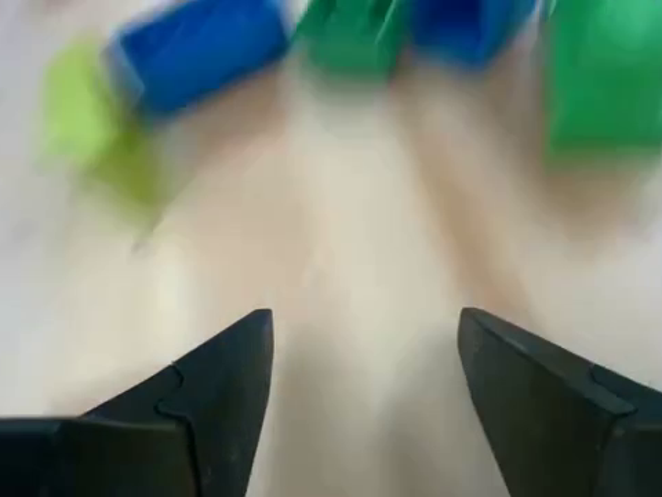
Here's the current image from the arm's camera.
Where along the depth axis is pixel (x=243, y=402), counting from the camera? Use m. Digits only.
0.080
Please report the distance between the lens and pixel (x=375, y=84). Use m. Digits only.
0.158
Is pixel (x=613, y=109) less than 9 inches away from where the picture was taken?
yes
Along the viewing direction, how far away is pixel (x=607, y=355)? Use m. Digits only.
0.100
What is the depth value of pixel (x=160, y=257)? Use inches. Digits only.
5.4
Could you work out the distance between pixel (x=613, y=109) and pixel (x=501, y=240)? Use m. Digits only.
0.042
